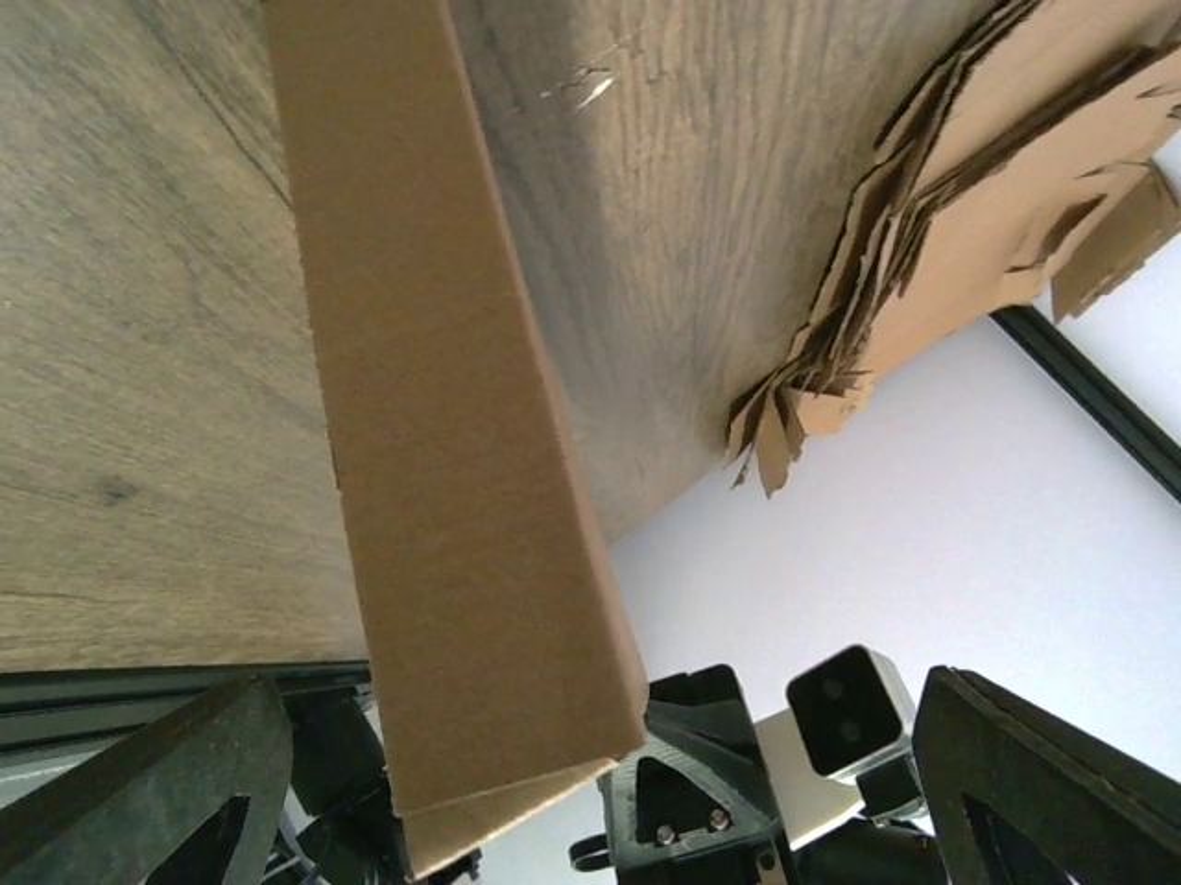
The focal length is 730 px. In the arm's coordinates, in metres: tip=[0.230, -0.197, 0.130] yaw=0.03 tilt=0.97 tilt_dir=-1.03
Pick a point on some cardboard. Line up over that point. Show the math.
Cardboard: at (510, 681)
Spot straight below the gripper: (187, 106)
Gap right in the image ≈ -0.007 m (measured parallel to the ground, though from here the point appears right of the landing spot)
Gap up in the image ≈ 0.006 m (measured parallel to the ground, though from here the point appears below the landing spot)
Image right, in the arm's axes = (cos(yaw), sin(yaw)) = (cos(0.03), sin(0.03)) = (1.000, 0.030)
Image up, in the arm's axes = (-sin(yaw), cos(yaw)) = (-0.030, 1.000)
Move = gap right · image right + gap up · image up = -0.007 · (1.000, 0.030) + 0.006 · (-0.030, 1.000) = (-0.007, 0.006) m
Target = tip + move = (0.230, -0.197) + (-0.007, 0.006) = (0.223, -0.191) m
Distance to move = √((-0.007)² + 0.006²) = 0.009 m
Already lined up (within 0.02 m)? 0.009 < 0.02, so yes
